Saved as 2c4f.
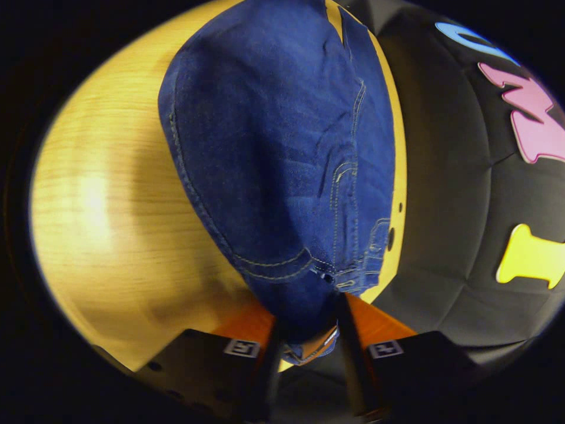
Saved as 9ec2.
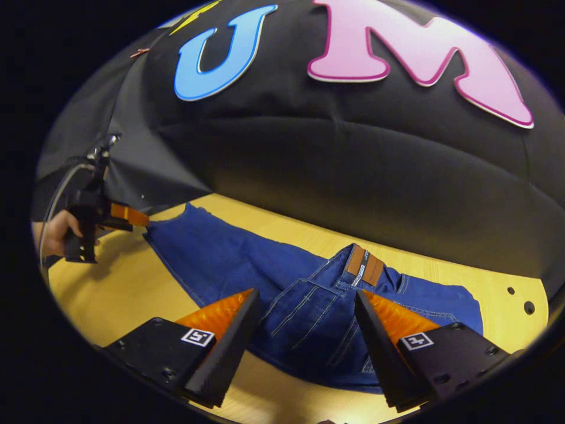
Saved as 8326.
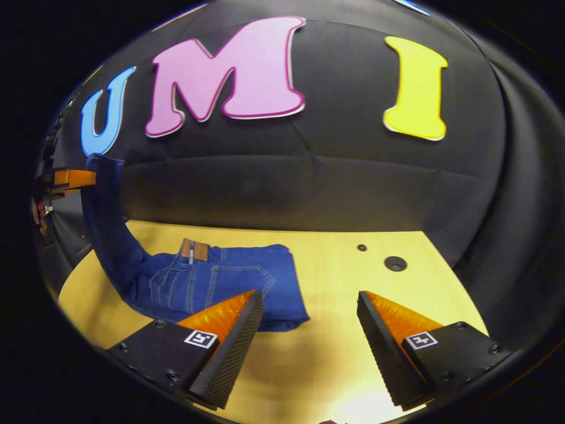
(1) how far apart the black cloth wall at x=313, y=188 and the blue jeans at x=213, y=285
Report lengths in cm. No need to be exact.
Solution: 32
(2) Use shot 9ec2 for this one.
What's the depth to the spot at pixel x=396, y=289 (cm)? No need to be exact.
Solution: 20
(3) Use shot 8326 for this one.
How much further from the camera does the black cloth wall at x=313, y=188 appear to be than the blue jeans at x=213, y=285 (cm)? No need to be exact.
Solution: 10
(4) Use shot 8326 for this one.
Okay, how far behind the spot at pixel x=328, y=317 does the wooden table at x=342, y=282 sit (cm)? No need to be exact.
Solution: 7
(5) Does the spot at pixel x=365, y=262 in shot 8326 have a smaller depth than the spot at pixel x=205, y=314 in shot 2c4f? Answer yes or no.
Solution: No
